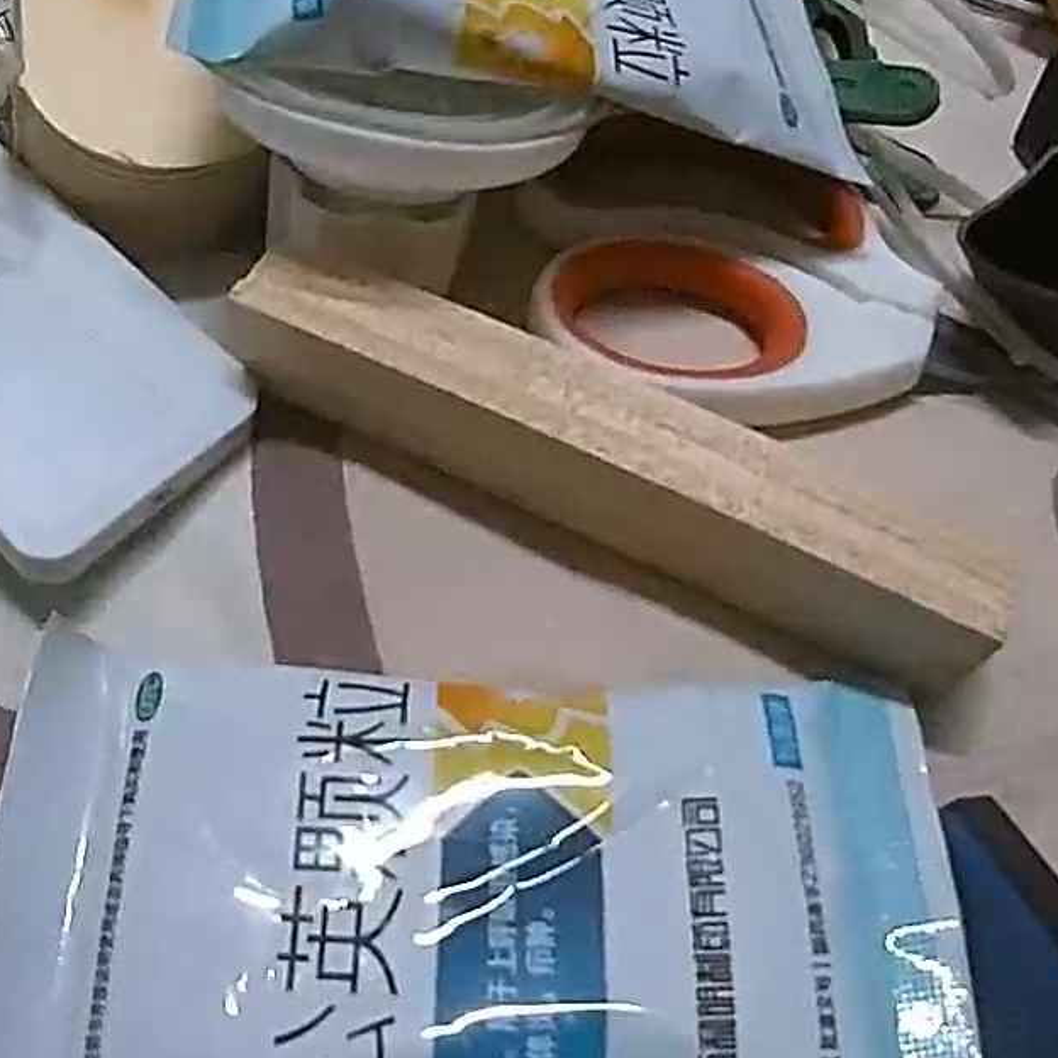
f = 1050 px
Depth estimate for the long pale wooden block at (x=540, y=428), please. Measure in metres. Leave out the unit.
0.111
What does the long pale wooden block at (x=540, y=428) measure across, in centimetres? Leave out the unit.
1.9
